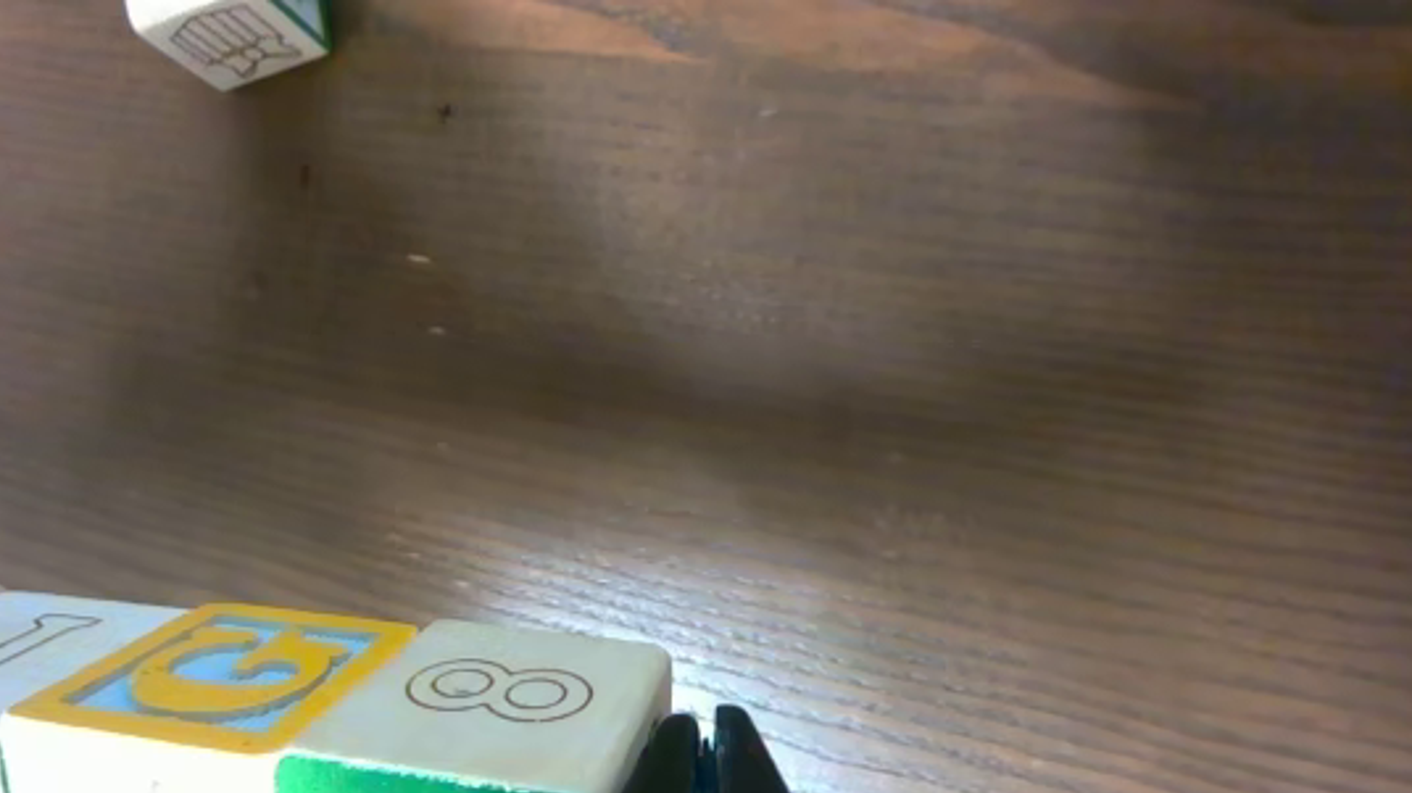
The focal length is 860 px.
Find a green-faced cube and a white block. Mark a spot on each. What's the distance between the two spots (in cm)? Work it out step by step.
Green-faced cube: pixel (446, 781), depth ≈ 7.5 cm
White block: pixel (235, 40), depth ≈ 19.2 cm
Offset in the image plane ≈ 14.8 cm
Depth offset = 19.2 - 7.5 = 11.7 cm
Straight-line distance = √(offset in the image plane² + depth offset²) = √(14.8² + 11.7²) = 18.9 cm
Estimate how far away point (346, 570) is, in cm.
19.7
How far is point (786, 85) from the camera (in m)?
0.184
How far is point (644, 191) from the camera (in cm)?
18.9
